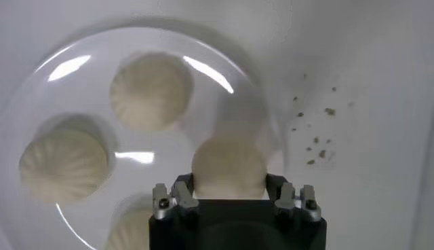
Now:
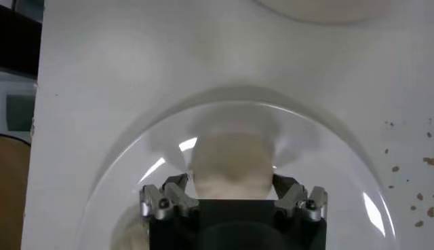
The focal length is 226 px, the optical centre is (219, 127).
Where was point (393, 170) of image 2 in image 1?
[298, 115]
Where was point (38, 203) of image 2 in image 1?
out of view
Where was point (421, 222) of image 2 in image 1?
[313, 161]
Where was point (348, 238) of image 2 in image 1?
hidden
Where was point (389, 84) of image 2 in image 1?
[308, 39]
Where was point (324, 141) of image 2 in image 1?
[235, 79]
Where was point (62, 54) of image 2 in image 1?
out of view
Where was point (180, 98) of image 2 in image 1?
[110, 24]
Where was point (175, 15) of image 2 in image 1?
out of view
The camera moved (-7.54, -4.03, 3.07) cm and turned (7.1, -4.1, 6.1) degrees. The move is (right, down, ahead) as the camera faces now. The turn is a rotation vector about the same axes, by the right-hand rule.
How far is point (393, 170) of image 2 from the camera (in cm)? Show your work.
Same point in image 1: (298, 115)
Lens distortion: small
Without the rotation = (298, 115) rotated by (-7.1, 4.1, -6.1) degrees = (316, 134)
Disparity in x = 316 - 393 = -77 px
Pixels from centre = 316 - 219 = 97 px
Depth = (focal length * move right - pixels from centre * move ahead) / disparity = (226 * (-7.54) - 97 * 3.07) / (-77) = (-1704.04 - 297.79) / (-77) = -2001.83 / (-77) = 26.0 cm
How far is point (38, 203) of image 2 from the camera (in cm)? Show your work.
Same point in image 1: out of view, so can't triangulate
Depth: about 23.7 cm
